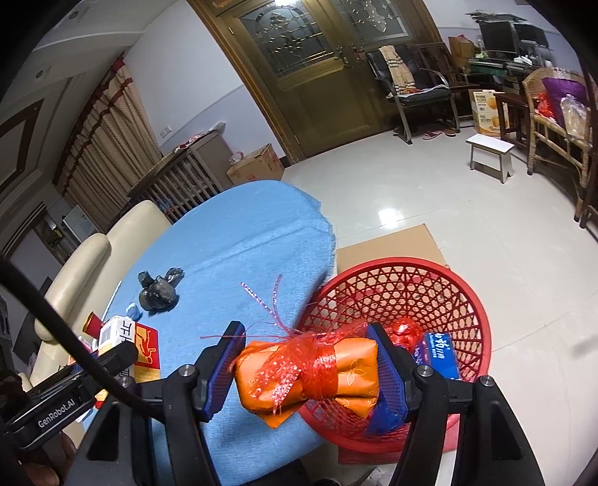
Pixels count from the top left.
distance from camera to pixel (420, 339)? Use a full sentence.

Pixel (420, 339) sits 28.2 cm from the camera.

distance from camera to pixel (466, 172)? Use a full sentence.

Pixel (466, 172) sits 113.8 cm from the camera.

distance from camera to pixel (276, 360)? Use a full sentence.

Pixel (276, 360) sits 9.4 cm from the camera.

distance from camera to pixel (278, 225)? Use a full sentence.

Pixel (278, 225) sits 39.3 cm from the camera.

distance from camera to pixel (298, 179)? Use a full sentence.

Pixel (298, 179) sits 215.7 cm from the camera.

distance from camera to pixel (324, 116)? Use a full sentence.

Pixel (324, 116) sits 214.0 cm from the camera.

